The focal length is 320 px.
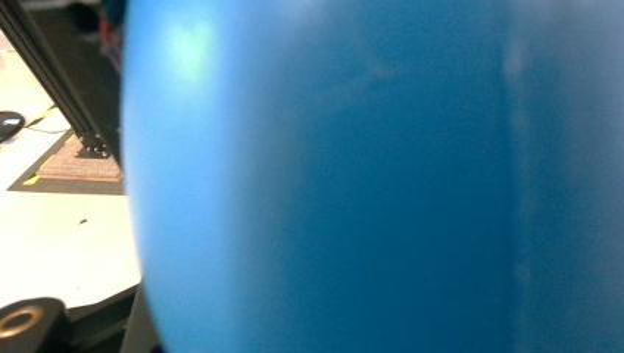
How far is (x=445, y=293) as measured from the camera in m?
0.041

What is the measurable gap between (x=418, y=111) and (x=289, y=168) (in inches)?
0.69

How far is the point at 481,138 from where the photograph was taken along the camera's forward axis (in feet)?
0.128

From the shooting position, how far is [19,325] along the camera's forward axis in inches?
2.15

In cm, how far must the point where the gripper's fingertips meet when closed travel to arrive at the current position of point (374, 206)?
7.2

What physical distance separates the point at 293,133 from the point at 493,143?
2.5 cm

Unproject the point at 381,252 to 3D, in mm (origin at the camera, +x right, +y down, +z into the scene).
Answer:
(9, 10, 41)

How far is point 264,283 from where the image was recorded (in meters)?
0.044

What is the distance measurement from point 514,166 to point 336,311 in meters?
0.029

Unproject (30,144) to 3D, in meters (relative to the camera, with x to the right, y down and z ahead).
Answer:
(-0.498, -0.058, 0.563)

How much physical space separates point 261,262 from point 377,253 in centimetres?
1.5

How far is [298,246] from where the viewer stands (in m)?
0.042

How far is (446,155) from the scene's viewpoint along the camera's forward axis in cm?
3.9

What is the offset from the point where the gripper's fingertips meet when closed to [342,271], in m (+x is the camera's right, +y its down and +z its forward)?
(-0.005, 0.004, -0.071)

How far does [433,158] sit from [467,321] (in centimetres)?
2.2

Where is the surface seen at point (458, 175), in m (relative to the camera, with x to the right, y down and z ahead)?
(0.018, 0.000, 0.040)

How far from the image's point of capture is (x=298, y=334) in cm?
4.4

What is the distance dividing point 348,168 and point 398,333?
2.3cm

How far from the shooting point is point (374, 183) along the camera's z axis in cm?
4.0

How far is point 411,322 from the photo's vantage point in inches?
1.65
